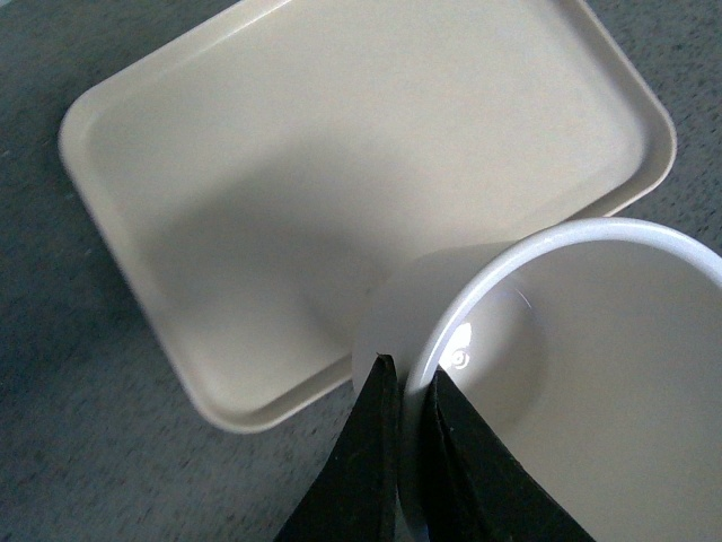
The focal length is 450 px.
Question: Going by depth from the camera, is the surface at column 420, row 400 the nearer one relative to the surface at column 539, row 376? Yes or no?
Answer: Yes.

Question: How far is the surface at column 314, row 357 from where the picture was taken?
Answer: Around 23.5 cm.

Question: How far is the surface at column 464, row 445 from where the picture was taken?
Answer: Around 7.1 cm.

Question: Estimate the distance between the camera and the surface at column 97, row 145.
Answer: Around 24.9 cm.

